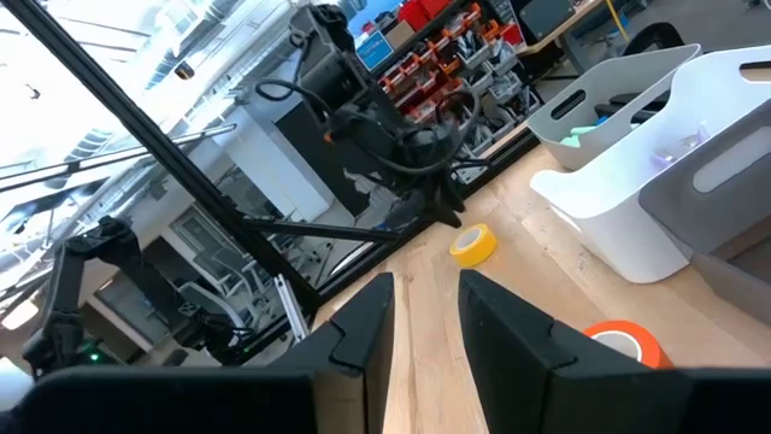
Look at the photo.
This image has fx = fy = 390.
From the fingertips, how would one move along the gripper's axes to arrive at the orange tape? Right: 14.4 cm, then down: 10.5 cm, then forward: 11.7 cm.
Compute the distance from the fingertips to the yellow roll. About 40.3 cm.
